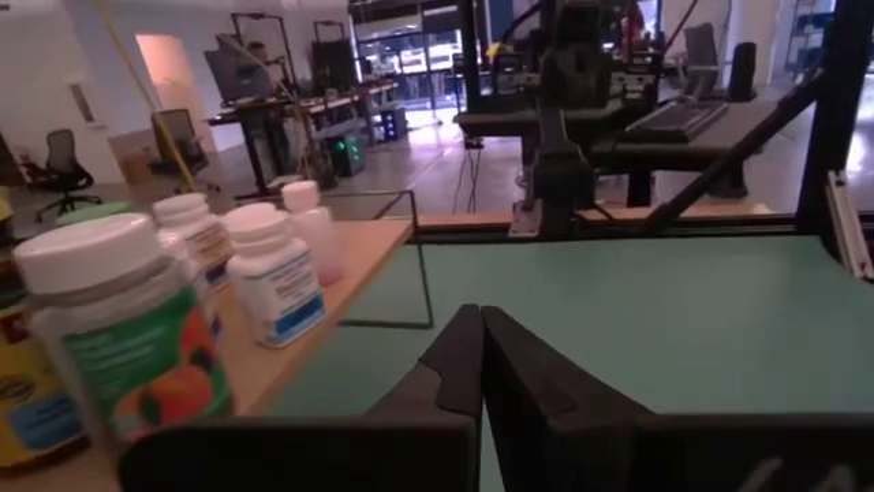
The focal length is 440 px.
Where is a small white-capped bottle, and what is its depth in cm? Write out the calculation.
Pixel: (314, 226)
Edge pixels: (292, 183), (340, 278)
Apparent span = sqrt((340 - 292)**2 + (278 - 183)**2) = 106 px
Real span ~ 9.2 cm
Depth = focal length * real span / apparent span = 440 * 9.2 / 106 = 38.2 cm
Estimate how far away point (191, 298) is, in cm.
20.5
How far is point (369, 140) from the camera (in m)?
5.386
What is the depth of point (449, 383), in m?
0.067
